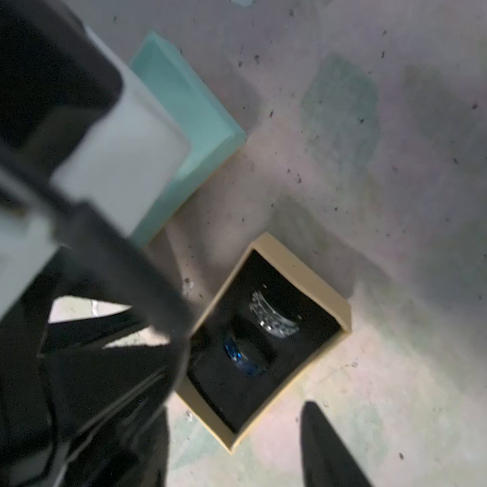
the inner box at (255,348) lateral side vs the fingertips = right
hand-cam up/down offset from the gripper's centerline to the tan box at (301,277) (millimeters; positive means up) = +7
fingertip plane to the inner box at (255,348) (millimeters) = 55
remaining stroke from the gripper tips to the tan box at (301,277) (millimeters) = 54
lateral gap from the fingertips to the tan box at (301,277) (millimeters; use signs: + is right) = +31
